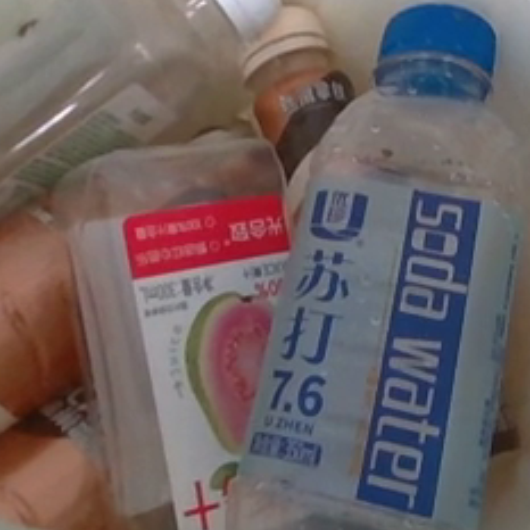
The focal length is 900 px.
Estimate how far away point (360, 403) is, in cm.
19.6
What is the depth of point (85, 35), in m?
0.283
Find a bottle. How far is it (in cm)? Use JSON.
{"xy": [362, 462], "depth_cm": 19.0}
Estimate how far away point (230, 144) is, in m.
0.271
